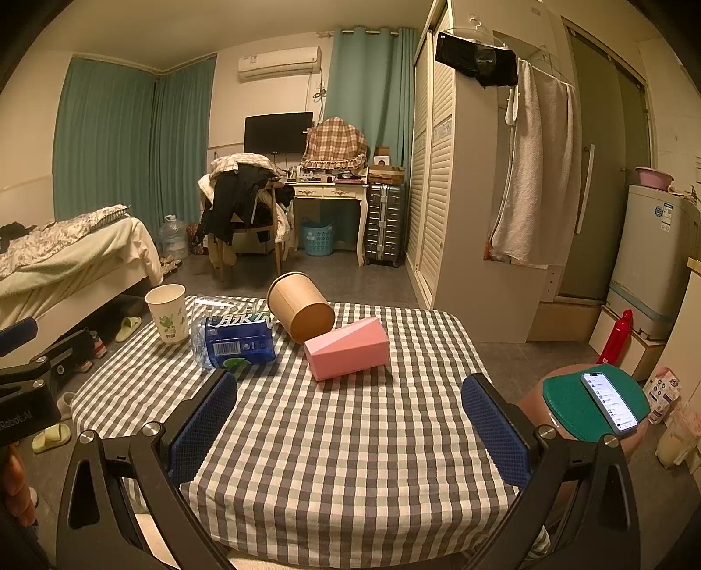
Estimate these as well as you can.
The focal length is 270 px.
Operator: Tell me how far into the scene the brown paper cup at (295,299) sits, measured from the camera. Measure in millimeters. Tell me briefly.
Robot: 378 mm, roughly.
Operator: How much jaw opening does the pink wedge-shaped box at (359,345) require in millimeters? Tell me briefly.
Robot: That'd be about 57 mm.
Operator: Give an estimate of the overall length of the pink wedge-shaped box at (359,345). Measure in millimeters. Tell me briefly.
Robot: Roughly 100 mm at its longest.
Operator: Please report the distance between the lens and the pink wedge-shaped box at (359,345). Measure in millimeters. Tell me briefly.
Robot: 317 mm, roughly.
